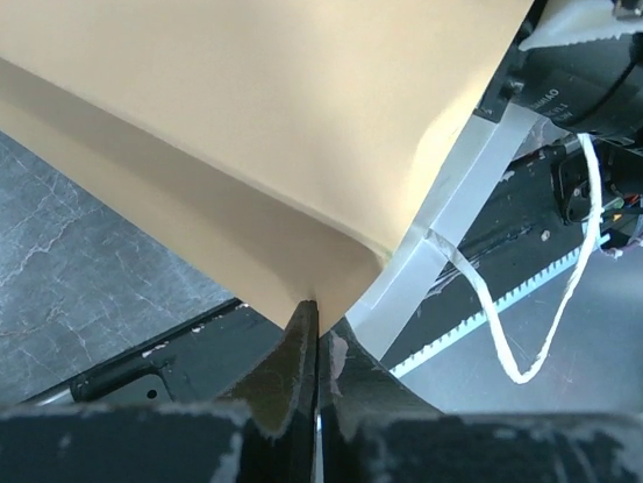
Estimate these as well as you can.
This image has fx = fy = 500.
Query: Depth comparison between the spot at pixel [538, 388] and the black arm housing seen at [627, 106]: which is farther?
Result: spot at pixel [538, 388]
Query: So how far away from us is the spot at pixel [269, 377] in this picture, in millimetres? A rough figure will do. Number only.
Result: 88
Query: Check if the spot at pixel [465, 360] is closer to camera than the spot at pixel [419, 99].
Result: no
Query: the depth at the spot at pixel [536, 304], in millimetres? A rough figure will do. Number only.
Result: 518
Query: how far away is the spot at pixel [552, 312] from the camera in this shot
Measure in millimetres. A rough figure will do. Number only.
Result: 534
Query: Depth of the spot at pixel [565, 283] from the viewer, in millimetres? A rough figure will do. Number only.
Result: 537
